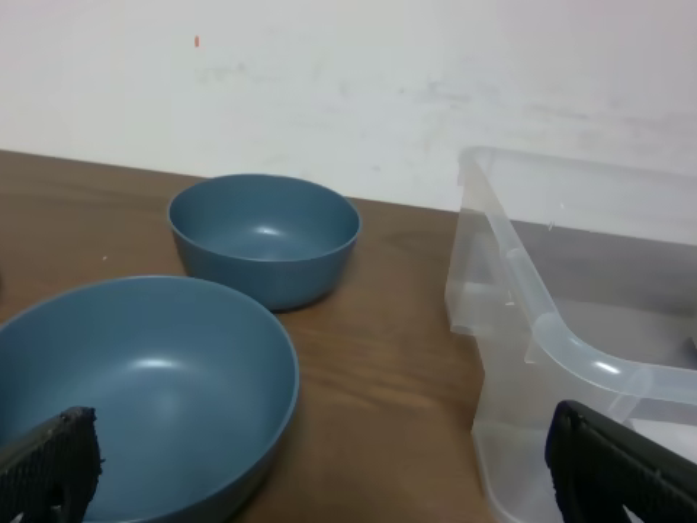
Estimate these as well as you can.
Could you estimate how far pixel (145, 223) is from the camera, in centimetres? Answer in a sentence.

From the lens, pixel (145, 223) is about 48.3 cm away.

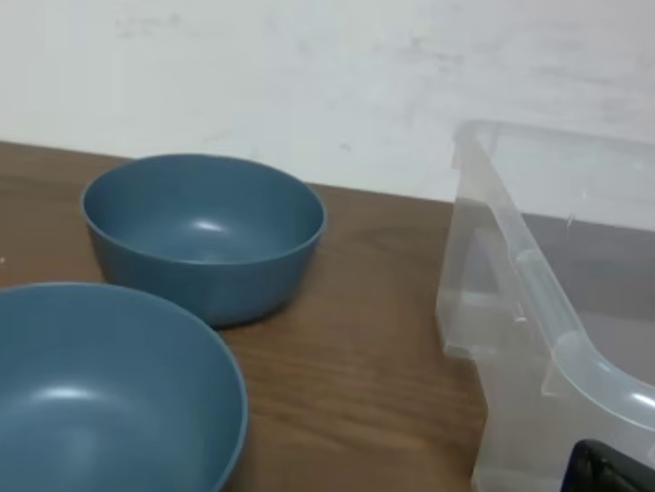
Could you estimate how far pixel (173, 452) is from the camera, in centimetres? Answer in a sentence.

From the lens, pixel (173, 452) is about 27.8 cm away.

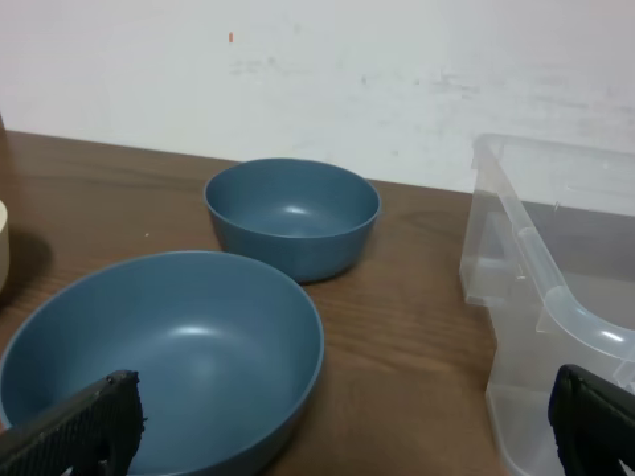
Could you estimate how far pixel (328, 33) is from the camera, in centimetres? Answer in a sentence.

From the lens, pixel (328, 33) is about 51.6 cm away.

